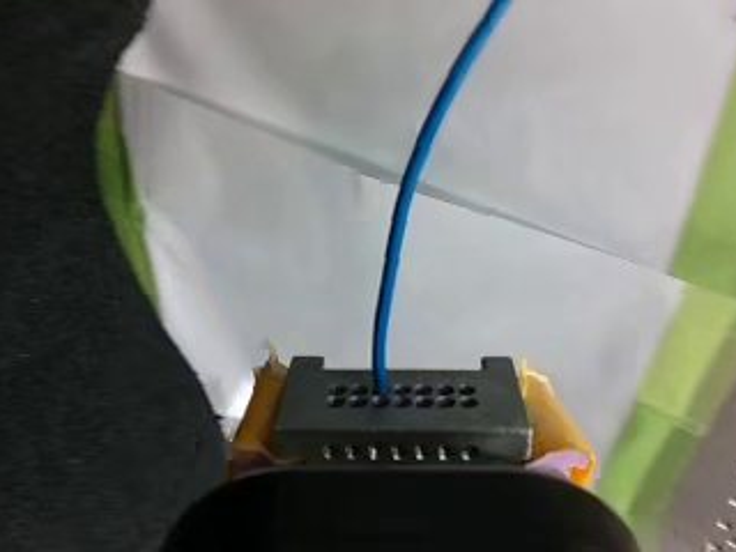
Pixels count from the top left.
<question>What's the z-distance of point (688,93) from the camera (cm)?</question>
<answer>Looks like 29.8 cm.</answer>
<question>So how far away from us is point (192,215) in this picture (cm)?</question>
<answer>50.7 cm, roughly.</answer>
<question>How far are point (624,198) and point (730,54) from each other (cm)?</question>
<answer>approx 7.7 cm</answer>
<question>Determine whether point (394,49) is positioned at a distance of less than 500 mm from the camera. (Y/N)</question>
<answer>Y</answer>
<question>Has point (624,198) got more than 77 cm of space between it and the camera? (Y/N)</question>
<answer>N</answer>
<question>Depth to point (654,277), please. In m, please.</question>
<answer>Close to 0.343 m.</answer>
